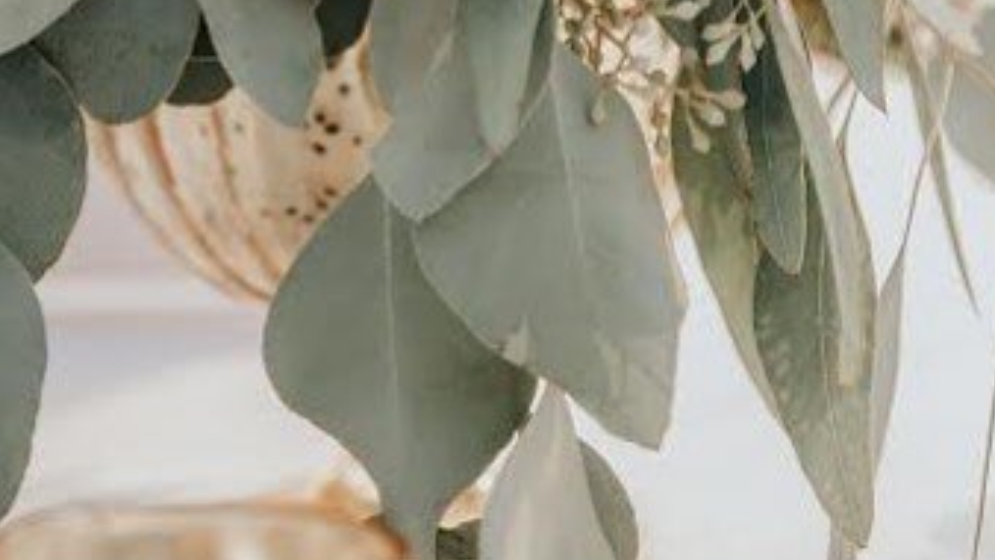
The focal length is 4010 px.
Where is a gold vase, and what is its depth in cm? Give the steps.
Location: (245, 175)
Edge pixels: (136, 210), (387, 125)
Size in the image = √((387 - 136)² + (210 - 125)²) = 265 px
Physical size ≈ 5.3 cm
Distance from the camera = focal length × physical size / size in the image = 4010 × 5.3 / 265 = 80.2 cm
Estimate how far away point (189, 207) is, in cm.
81.4
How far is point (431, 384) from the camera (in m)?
0.679
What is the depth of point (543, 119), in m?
0.670
